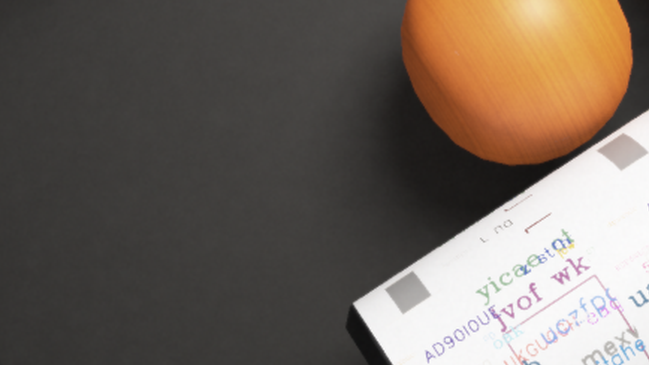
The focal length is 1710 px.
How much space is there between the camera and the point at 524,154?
0.453 m

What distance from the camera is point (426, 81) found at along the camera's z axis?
0.450m

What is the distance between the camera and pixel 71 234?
510 mm

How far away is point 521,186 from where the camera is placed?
494mm

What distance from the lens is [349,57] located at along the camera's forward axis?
1.653 feet

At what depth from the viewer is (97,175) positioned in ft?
1.674

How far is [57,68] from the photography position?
51.5cm

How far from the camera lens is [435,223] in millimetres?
496
